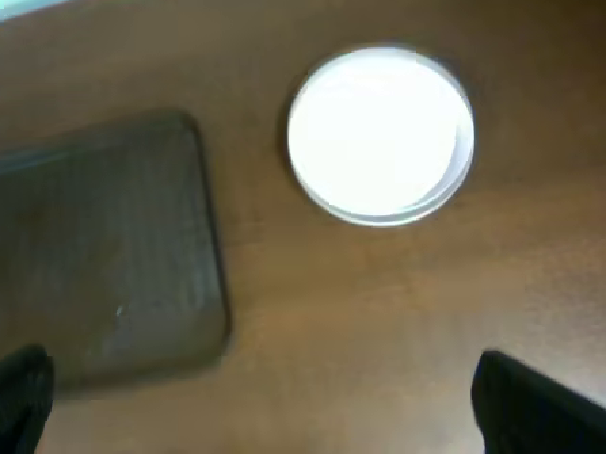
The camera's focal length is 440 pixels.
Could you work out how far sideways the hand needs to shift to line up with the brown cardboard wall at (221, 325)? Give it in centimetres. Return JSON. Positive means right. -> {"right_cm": null}
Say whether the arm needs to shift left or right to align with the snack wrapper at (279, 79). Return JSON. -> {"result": null}
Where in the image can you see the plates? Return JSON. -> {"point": [380, 134]}
